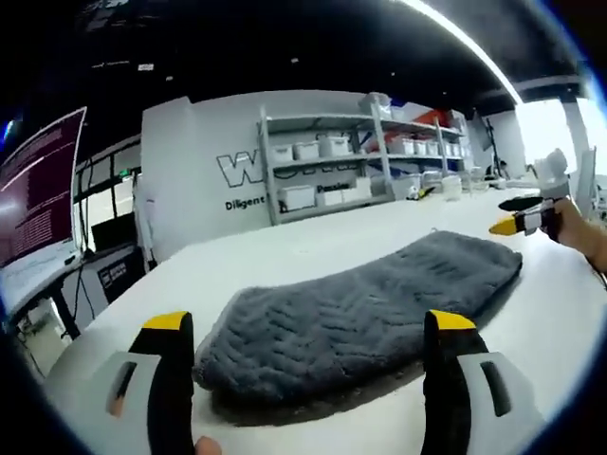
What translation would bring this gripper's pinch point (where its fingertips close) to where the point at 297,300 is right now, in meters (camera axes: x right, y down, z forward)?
(-0.007, 0.024, 0.072)

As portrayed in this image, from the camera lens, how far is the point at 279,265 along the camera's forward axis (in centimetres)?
42.1

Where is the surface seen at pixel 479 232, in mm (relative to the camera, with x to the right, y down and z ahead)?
(418, 14, 353)

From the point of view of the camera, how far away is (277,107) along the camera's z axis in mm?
2553

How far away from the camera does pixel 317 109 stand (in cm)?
271.4

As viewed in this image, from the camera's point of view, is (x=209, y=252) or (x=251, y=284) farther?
(x=209, y=252)

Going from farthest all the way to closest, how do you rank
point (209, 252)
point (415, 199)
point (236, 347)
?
point (415, 199) > point (209, 252) > point (236, 347)

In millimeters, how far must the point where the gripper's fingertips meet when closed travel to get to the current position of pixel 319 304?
67

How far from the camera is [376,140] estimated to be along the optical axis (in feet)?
9.806

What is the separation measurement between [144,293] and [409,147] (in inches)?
129.45

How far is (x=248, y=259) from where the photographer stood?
505 millimetres

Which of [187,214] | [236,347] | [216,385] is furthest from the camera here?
[187,214]

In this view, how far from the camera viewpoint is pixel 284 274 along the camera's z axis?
37.2 cm

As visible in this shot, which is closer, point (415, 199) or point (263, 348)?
point (263, 348)

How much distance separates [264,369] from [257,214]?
8.595ft

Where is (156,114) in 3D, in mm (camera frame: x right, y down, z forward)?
(-2074, -1561, 1858)

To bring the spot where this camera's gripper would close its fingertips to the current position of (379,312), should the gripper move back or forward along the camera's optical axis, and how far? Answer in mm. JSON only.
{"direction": "forward", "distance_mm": 30}

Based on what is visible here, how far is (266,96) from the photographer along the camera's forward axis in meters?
2.477

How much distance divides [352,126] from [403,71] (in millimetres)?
1397

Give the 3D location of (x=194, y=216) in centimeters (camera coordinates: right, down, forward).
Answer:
(-145.5, -13.5, 232.2)

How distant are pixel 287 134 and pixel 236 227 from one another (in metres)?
1.475

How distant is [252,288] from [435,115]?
525.8 centimetres

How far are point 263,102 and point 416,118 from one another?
311.9cm

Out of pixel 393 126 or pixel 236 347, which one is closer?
pixel 236 347

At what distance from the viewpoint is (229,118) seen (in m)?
2.354

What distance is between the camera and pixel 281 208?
2458mm

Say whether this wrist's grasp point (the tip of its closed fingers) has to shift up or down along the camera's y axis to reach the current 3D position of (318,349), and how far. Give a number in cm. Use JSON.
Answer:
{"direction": "down", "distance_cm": 3.6}
